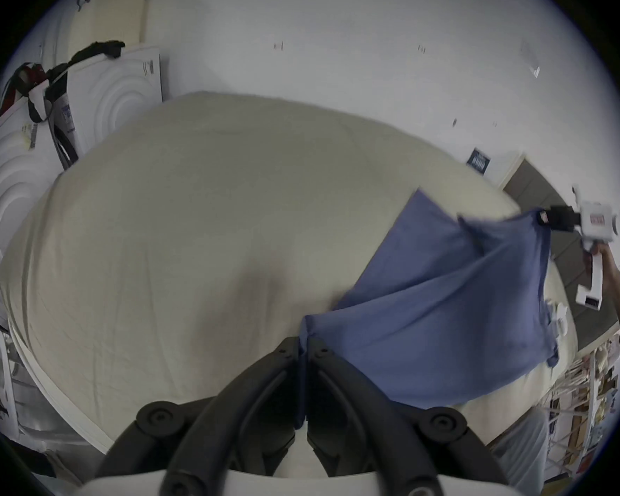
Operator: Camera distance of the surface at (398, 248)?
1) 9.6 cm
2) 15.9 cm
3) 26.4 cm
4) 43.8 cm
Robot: 3
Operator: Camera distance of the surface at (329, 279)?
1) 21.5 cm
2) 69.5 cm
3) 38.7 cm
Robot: 1
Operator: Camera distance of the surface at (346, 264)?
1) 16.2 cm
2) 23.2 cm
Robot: 2
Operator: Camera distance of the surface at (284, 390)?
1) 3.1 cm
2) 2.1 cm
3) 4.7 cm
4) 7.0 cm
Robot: 4
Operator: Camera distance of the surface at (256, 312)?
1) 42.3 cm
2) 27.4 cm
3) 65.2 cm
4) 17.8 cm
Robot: 4
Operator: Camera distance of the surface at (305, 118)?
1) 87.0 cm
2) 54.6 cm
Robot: 2
